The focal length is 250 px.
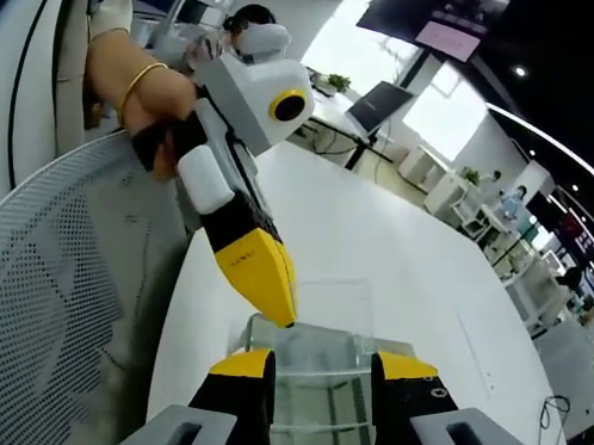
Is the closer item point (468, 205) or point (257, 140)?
point (257, 140)

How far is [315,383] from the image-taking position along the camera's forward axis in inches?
9.25

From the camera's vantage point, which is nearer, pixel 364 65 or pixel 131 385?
pixel 131 385

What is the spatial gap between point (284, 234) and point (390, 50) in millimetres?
4861

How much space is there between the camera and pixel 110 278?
0.601 feet

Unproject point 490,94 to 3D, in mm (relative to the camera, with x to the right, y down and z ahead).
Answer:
(3947, -2838, 3644)

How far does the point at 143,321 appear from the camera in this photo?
21.5 cm

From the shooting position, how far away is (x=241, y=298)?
0.935 feet

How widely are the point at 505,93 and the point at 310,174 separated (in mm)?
5332

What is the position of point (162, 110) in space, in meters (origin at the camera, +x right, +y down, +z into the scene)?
(-0.086, -0.072, 0.133)

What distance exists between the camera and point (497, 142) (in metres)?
4.280

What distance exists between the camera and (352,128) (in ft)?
2.837

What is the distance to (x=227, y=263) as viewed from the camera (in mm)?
113

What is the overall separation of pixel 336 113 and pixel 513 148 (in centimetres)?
609.8

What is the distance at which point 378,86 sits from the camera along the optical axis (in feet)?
3.094

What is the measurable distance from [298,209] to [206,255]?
0.749ft

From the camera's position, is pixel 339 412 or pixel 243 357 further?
pixel 339 412

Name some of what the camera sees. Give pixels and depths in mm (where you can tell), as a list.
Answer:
- divider [325,314]
- box [313,427]: 191 mm
